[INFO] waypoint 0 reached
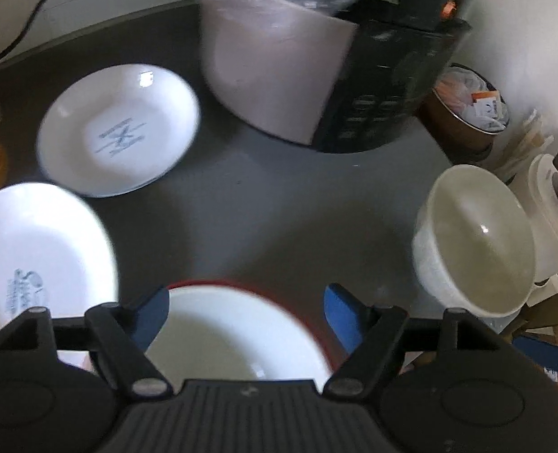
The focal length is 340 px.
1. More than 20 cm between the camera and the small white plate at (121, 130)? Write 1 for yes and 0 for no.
1
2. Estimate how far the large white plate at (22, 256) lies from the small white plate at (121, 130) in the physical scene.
It's about 17 cm.
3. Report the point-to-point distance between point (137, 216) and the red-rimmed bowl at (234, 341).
The distance is about 15 cm.
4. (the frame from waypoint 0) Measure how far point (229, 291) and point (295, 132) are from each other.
It comes to 18 cm.
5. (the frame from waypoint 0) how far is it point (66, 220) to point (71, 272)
5 cm or so.
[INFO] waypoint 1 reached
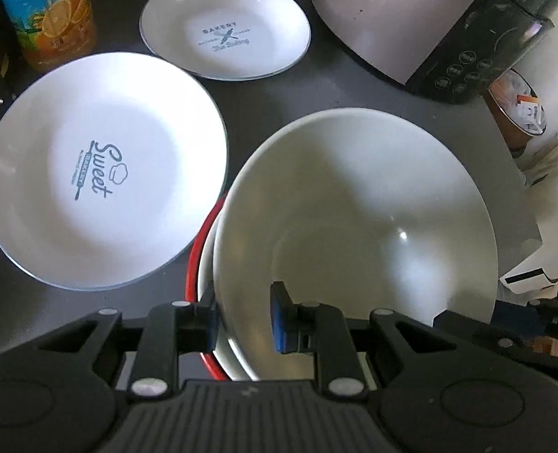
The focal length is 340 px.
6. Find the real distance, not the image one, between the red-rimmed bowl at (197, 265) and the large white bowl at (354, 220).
Around 10 cm.
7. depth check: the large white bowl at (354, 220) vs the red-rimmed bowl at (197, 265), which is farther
The large white bowl lies farther out.
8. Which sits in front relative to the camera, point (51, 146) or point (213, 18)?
That's point (51, 146).
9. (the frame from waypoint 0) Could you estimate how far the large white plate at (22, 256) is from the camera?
25 cm.
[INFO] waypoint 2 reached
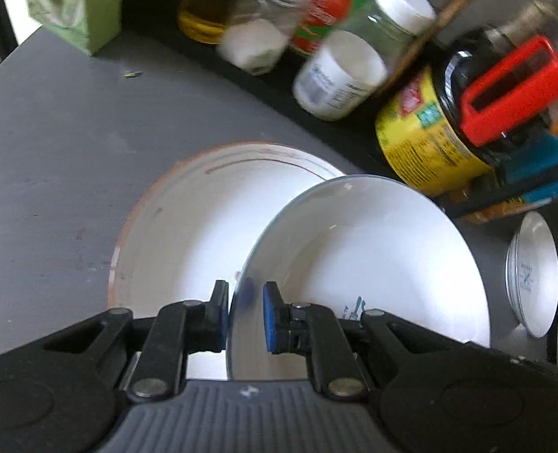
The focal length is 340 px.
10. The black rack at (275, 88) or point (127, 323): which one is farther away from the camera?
The black rack at (275, 88) is more distant.
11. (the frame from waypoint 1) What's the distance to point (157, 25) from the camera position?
Close to 28 cm.
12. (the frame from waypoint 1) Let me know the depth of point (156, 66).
Somewhere near 25 cm.
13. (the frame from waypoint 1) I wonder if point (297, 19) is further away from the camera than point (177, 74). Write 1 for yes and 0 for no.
1
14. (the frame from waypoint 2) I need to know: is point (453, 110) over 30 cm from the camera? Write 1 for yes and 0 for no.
0
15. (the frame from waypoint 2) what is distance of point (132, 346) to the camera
It's 8 cm away.
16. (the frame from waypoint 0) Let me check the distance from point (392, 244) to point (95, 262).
~29 cm
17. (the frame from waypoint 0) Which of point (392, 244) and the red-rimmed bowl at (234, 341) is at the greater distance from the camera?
I think point (392, 244).
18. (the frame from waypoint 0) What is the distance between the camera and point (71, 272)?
Maybe 26 cm.
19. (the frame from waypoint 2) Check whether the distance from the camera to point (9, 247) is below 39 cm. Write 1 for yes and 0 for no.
1
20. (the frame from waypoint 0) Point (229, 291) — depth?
20 cm.
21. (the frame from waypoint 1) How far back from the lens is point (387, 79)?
Looks like 35 cm.
